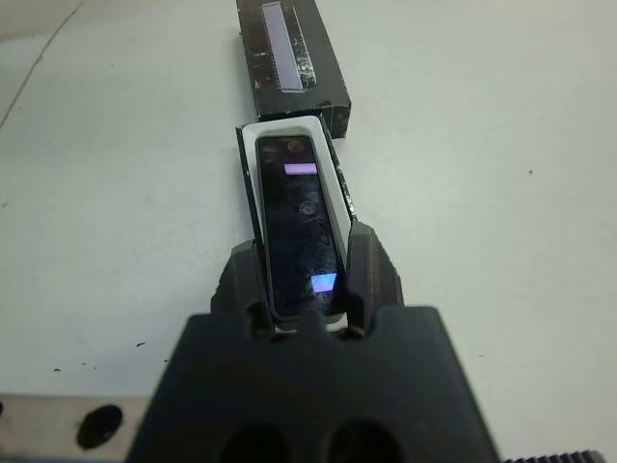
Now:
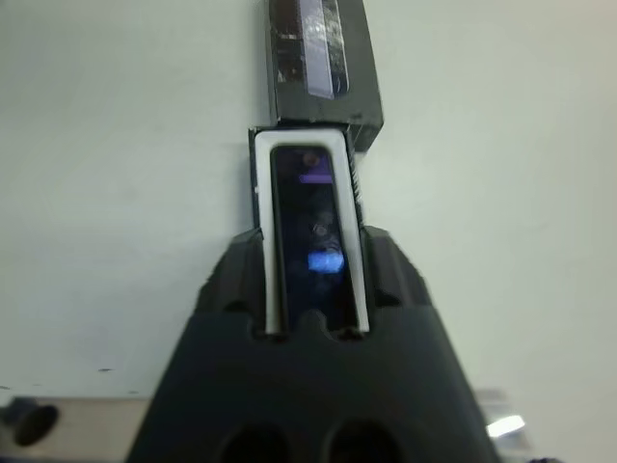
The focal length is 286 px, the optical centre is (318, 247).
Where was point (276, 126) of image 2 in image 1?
[258, 121]
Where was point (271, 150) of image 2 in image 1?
[257, 139]
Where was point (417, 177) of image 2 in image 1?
[396, 150]
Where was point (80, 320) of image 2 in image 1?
[109, 306]
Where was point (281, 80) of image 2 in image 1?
[257, 87]
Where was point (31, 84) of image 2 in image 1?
[60, 129]
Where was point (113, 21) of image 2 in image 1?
[122, 74]
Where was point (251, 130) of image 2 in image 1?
[238, 128]
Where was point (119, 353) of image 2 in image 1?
[143, 330]
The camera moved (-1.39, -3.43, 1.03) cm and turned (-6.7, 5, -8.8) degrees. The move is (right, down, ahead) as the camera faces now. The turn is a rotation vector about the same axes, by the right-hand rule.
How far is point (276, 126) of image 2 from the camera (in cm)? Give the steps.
In image 1: (258, 121)
Lens distortion: small
Corrected for the turn = (258, 121) rotated by (6.7, -5, 8.8) degrees = (251, 65)
Disparity in y = 65 - 126 = -61 px
Pixels from centre = 65 - 247 = -182 px
Depth = (focal length · move down - pixels from centre · move ahead) / disparity = (286 · (-3.43) - (-182) · 1.03) / (-61) = (-980.98 - (-187.46)) / (-61) = -793.52 / (-61) = 13.0 cm
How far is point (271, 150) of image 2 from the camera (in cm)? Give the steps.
In image 1: (257, 139)
Lens distortion: small
Corrected for the turn = (257, 139) rotated by (6.7, -5, 8.8) degrees = (248, 85)
Disparity in y = 85 - 150 = -65 px
Pixels from centre = 85 - 247 = -162 px
Depth = (focal length · move down - pixels from centre · move ahead) / disparity = (286 · (-3.43) - (-162) · 1.03) / (-65) = (-980.98 - (-166.86)) / (-65) = -814.12 / (-65) = 12.5 cm
